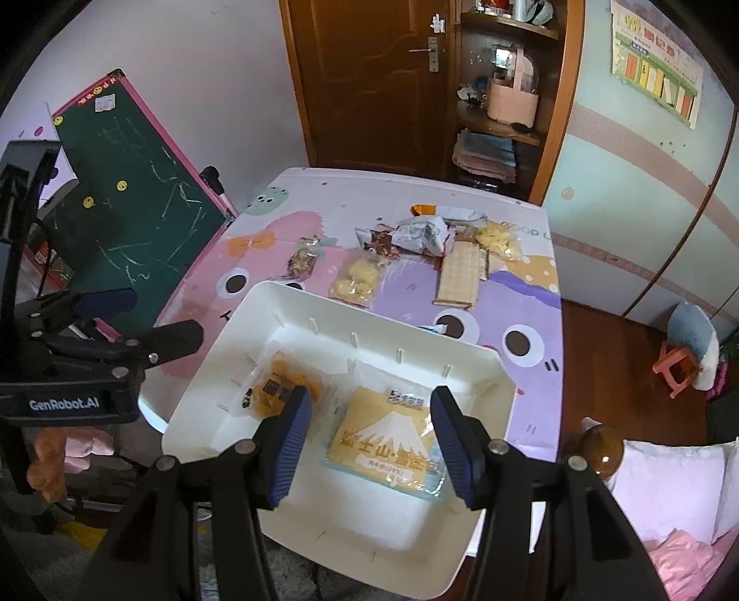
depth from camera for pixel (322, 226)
Roughly 506 mm.
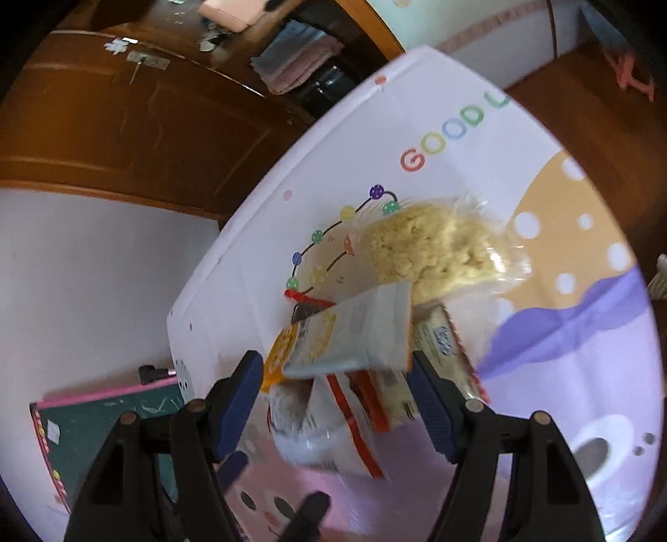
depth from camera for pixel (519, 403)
Roughly 116 mm.
